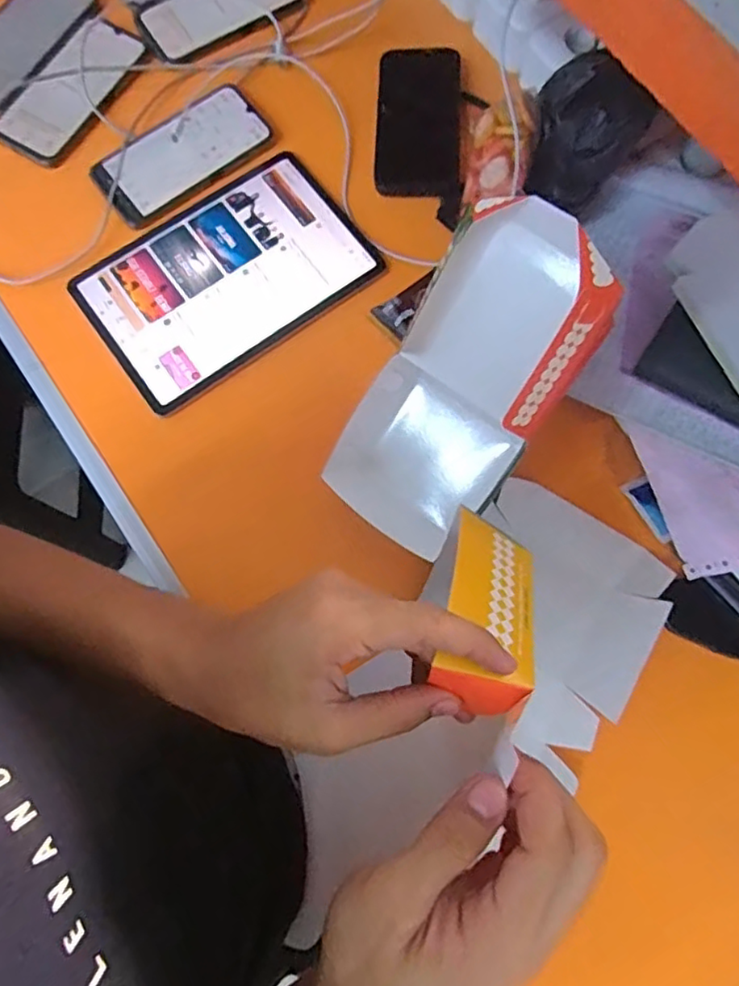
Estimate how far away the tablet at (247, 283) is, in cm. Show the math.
Opposite edges: (111, 351), (335, 203)
Real span across the line of sight ≈ 25.1 cm
Apparent span = √((335 − 111)² + (351 − 203)²) = 268 px
Focal length ≈ 620 px
Distance = focal length × real span ÷ apparent span = 620 × 25.1 ÷ 268 = 58.1 cm
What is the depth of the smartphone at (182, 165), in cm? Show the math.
Opposite edges: (111, 200), (255, 109)
Real span across the line of sight ≈ 16.6 cm
Apparent span = √((255 − 111)² + (200 − 109)²) = 170 px
Distance = focal length × real span ÷ apparent span = 620 × 16.6 ÷ 170 = 60.5 cm
